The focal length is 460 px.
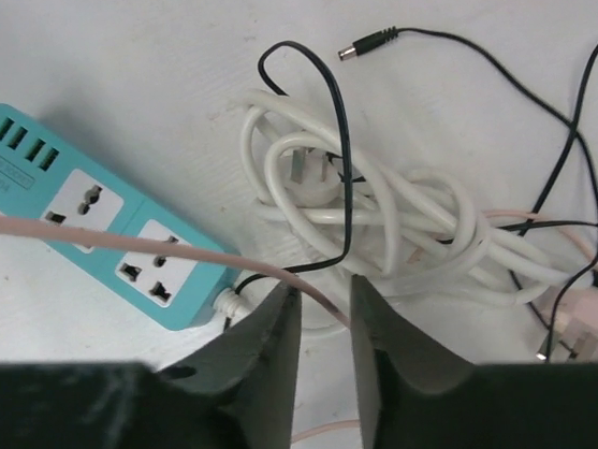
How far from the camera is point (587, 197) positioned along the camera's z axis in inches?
9.59

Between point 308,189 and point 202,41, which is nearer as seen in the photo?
point 308,189

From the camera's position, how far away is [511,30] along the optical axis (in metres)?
0.260

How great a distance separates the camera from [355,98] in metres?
0.267

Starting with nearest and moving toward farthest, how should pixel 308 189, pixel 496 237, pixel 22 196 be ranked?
pixel 496 237, pixel 308 189, pixel 22 196

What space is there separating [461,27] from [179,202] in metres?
0.192

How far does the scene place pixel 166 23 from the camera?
0.941 ft

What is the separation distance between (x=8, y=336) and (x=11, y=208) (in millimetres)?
78

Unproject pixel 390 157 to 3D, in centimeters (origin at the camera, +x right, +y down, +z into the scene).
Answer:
(5.2, -3.8, 26.0)

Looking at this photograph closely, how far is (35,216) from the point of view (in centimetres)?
24.7

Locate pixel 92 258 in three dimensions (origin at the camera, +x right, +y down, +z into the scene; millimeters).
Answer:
(-104, 17, 241)

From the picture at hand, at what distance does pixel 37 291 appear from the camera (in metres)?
0.275

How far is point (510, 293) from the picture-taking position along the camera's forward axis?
236mm

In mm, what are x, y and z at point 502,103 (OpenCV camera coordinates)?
(116, -69, 256)

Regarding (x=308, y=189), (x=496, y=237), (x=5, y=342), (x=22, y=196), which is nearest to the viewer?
(x=496, y=237)

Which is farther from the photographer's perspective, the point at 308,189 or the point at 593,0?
the point at 593,0

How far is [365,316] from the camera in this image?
0.105 m

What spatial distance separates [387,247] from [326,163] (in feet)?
0.171

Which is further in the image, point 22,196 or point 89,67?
point 89,67

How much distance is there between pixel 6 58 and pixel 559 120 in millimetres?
332

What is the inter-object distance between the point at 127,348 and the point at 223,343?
19.6 centimetres

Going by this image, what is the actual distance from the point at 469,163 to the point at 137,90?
199mm

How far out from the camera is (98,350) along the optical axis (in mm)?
266
